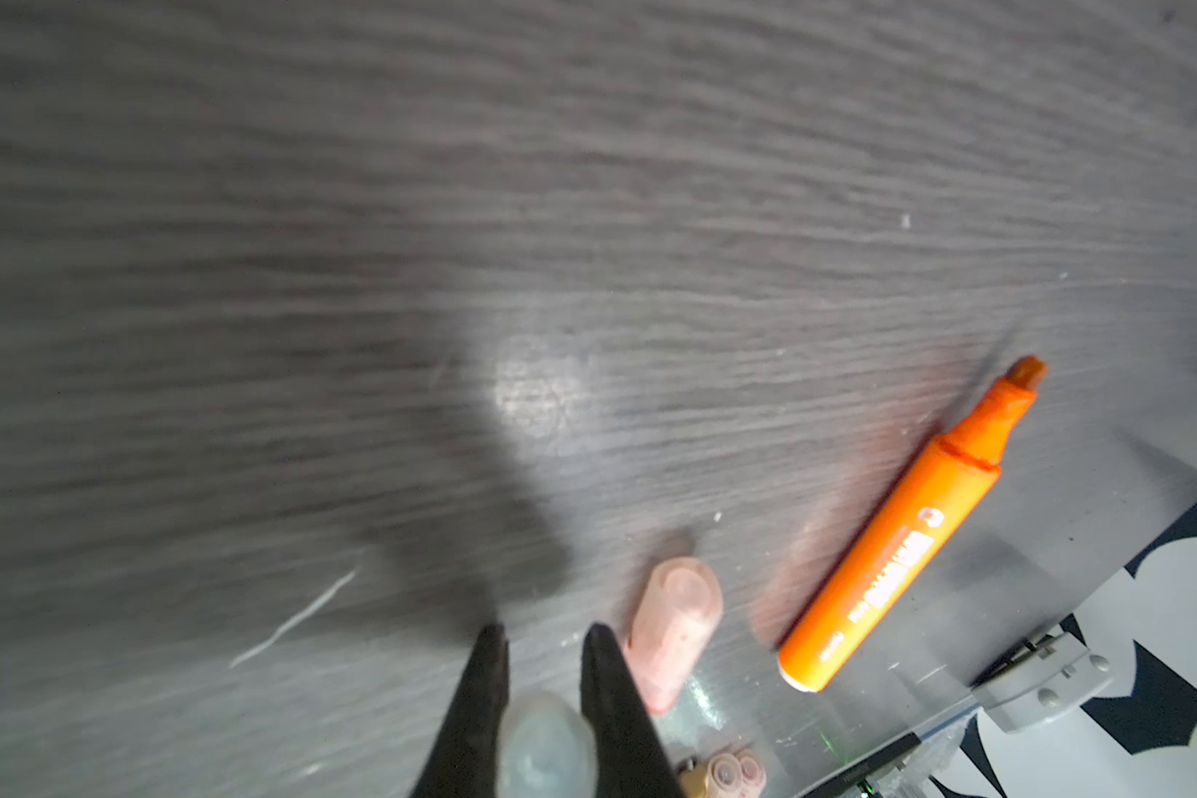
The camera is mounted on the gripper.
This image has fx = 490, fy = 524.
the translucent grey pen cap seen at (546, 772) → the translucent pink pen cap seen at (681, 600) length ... 5.1cm
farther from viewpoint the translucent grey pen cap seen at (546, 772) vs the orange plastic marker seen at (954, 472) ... the orange plastic marker
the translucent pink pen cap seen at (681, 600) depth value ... 10.2cm
